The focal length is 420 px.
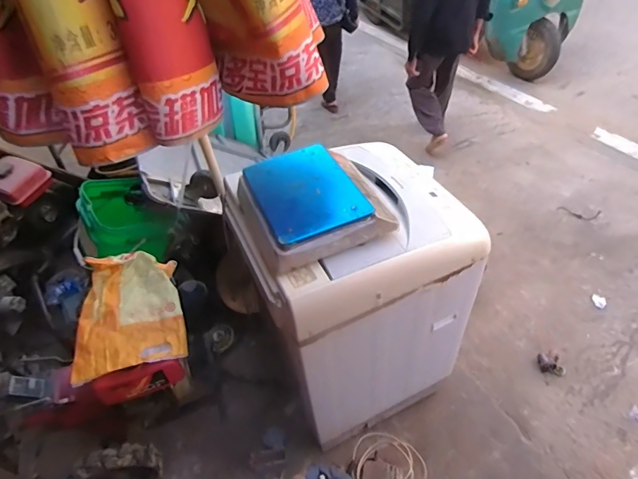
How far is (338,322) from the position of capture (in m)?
0.97

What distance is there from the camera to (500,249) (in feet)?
7.50

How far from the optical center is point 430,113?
272.2 cm

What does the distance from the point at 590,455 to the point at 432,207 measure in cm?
118.3

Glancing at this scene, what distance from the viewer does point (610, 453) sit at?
1519mm

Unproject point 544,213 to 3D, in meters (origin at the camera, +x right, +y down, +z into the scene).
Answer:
(1.289, -0.151, 2.384)

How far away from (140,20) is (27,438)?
146.2cm

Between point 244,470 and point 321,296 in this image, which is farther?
point 244,470

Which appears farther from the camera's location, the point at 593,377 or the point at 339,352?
the point at 593,377

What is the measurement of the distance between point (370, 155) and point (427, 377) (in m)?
0.78

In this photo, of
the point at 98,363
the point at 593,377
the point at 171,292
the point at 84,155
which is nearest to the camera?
the point at 84,155

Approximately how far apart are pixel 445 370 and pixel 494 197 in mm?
1420

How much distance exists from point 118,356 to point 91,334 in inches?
4.38

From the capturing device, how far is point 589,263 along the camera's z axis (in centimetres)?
219.2

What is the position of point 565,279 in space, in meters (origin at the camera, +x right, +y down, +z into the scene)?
(1.257, 0.203, 2.125)

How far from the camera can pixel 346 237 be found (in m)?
0.92

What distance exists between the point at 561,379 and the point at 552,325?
24.7cm

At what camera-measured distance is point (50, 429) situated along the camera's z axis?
1.43 m

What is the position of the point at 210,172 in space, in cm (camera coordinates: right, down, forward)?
(-36.9, -22.7, 142.6)

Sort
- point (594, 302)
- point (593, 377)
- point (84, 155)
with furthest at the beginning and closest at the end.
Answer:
point (594, 302) > point (593, 377) > point (84, 155)

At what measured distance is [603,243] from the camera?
2.28m

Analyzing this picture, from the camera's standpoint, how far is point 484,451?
1461 millimetres

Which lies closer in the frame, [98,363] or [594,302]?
[98,363]
